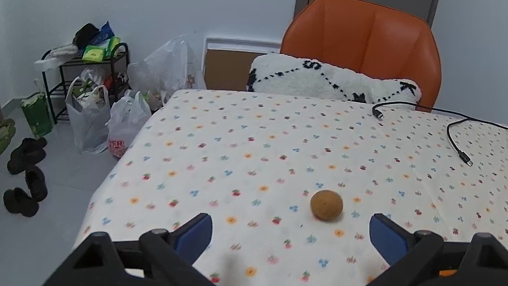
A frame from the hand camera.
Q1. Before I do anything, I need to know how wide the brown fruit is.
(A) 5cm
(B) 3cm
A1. (B) 3cm

